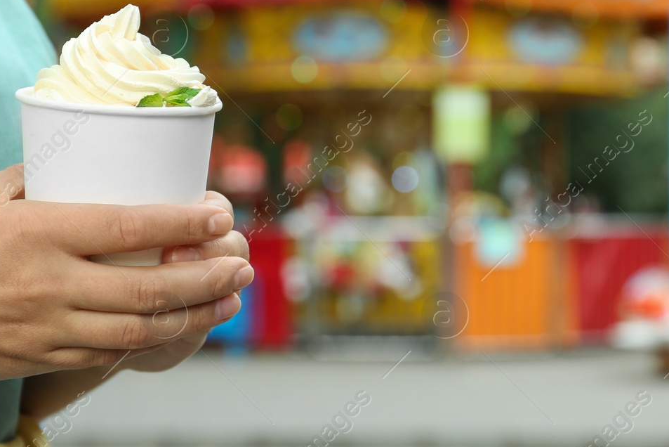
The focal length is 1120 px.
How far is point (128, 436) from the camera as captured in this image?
7.90 m

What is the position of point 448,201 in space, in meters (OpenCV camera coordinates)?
(1.29, -0.25, 12.70)

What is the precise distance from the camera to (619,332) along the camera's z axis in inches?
447

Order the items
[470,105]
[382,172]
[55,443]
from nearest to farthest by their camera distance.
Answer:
[55,443]
[470,105]
[382,172]

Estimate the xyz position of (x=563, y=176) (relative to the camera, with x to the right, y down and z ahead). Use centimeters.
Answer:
(337, -70, 1657)

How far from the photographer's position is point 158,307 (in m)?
0.97

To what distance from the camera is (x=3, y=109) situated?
1342 millimetres

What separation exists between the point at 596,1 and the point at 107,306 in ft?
41.6

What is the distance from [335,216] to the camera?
13420mm

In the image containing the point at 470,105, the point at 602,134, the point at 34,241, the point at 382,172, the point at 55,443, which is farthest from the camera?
the point at 602,134

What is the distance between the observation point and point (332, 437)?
307 inches

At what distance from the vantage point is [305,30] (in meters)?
12.5

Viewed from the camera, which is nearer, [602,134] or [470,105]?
[470,105]

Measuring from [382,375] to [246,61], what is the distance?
403 centimetres

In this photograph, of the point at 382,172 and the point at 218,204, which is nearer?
the point at 218,204

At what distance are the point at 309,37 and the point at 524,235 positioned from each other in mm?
3250

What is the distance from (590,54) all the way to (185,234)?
12826mm

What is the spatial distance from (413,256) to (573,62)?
3047mm

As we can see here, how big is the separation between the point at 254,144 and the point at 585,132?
6723mm

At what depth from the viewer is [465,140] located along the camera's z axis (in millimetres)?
12101

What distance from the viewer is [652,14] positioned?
13.4 m

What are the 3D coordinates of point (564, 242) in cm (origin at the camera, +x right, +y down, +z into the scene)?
(258, 21, 1265)

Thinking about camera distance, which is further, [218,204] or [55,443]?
[55,443]
